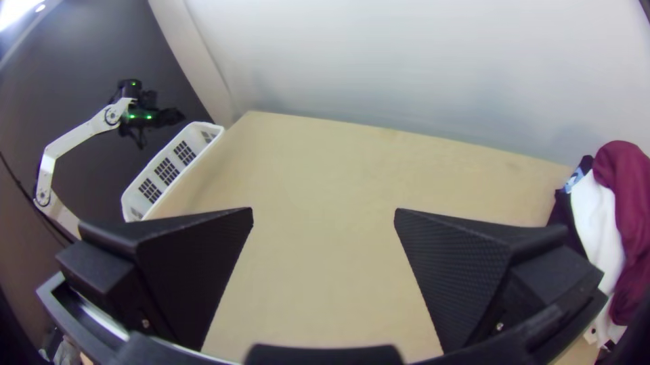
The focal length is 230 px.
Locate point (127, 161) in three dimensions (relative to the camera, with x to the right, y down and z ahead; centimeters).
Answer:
(-140.4, 4.3, 120.4)

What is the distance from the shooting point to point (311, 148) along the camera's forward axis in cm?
60.0

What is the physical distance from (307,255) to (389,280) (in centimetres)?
15.3

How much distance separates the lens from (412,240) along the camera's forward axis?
0.089 metres

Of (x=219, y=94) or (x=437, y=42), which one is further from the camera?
(x=219, y=94)

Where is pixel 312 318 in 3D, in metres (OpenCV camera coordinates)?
(-0.021, 0.258, 0.299)

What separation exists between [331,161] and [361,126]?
136 millimetres

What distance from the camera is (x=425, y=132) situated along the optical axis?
0.654 m

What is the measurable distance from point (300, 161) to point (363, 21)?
39.4 centimetres

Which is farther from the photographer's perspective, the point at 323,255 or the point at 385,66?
the point at 385,66

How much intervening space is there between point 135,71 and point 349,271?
1734 millimetres

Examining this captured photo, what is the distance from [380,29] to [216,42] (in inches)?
31.95

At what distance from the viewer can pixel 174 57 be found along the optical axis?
4.283 feet

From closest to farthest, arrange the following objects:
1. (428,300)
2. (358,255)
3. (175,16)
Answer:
(428,300)
(358,255)
(175,16)

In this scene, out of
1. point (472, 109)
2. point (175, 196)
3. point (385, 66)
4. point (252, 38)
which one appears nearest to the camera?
point (472, 109)

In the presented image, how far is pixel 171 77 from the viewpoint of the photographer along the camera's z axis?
133.9cm

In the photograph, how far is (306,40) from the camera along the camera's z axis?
664mm

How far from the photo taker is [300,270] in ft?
1.213

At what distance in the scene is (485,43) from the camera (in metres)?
0.375

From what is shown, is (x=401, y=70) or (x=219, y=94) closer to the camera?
(x=401, y=70)

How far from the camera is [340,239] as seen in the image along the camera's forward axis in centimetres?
39.4

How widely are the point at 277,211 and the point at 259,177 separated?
0.435ft

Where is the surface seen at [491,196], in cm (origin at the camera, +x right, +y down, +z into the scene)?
(30.7, 7.7, 34.7)
